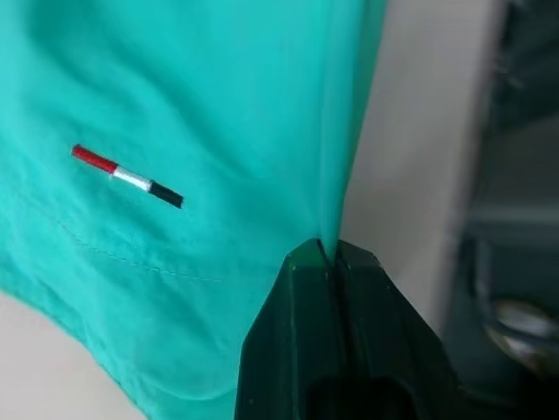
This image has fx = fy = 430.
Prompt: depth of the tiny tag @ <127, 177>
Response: Roughly 0.128 m.

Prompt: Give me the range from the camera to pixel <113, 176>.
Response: Roughly 0.130 m.

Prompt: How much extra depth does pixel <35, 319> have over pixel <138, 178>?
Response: Roughly 0.023 m.

